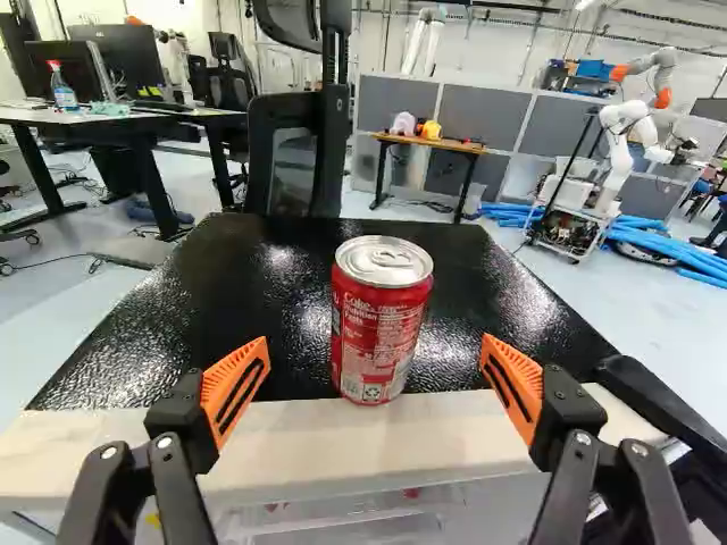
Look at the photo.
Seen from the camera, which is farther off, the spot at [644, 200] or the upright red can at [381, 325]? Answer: The spot at [644, 200].
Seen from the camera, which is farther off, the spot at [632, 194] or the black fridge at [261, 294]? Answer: The spot at [632, 194].
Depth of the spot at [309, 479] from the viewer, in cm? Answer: 14.9 cm.
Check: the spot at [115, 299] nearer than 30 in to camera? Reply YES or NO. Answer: NO.
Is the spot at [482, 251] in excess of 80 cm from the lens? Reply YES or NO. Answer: NO.
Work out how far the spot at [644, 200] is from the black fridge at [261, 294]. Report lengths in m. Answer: 3.979 m.
